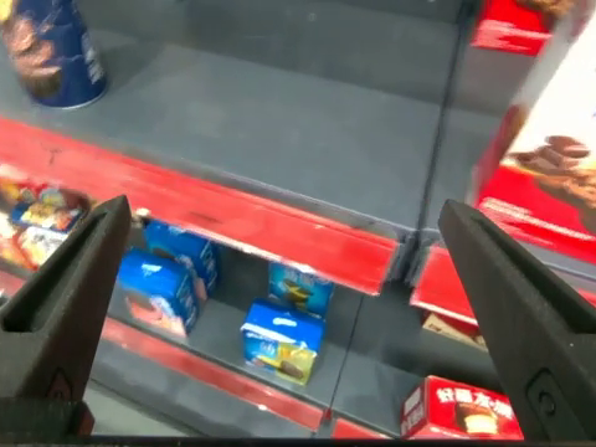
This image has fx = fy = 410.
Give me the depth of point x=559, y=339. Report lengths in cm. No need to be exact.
Around 8 centimetres.
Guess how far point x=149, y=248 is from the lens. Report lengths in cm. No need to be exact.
Point x=149, y=248 sits about 58 centimetres away.
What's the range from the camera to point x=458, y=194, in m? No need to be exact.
Roughly 0.29 metres from the viewpoint.
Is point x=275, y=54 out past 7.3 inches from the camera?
Yes
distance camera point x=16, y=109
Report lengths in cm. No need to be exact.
30 centimetres.
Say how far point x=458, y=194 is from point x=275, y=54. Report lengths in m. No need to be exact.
My estimate is 0.21 metres.
